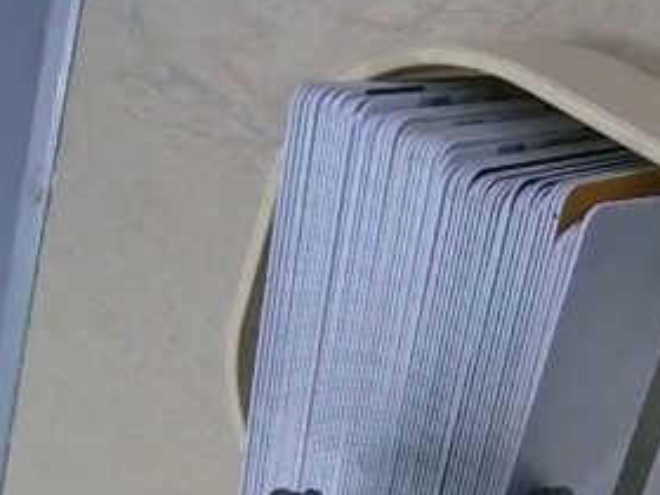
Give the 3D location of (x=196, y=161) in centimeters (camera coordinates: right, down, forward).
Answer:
(-3.0, -2.0, 25.0)

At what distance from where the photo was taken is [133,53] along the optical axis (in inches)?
10.05

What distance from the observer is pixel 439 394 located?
0.14 m

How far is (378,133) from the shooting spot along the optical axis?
0.14 m

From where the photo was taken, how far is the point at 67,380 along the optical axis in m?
0.30

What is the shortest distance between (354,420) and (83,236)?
14.8 cm

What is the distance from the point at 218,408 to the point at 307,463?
0.352 feet

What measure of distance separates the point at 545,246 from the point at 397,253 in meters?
0.02

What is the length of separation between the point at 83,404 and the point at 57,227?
0.05 m

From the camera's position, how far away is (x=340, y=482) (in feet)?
0.52

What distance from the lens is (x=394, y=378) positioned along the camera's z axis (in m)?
0.15

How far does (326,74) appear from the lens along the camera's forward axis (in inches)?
8.67

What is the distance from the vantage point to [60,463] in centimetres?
31.6

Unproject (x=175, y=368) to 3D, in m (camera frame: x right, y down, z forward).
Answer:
(-0.040, 0.032, 0.273)

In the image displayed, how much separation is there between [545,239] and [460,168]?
0.050 ft

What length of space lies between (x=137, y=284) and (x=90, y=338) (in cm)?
2.9

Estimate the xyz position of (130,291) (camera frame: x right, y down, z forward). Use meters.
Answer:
(-0.051, 0.012, 0.276)

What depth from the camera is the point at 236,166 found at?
0.794 ft
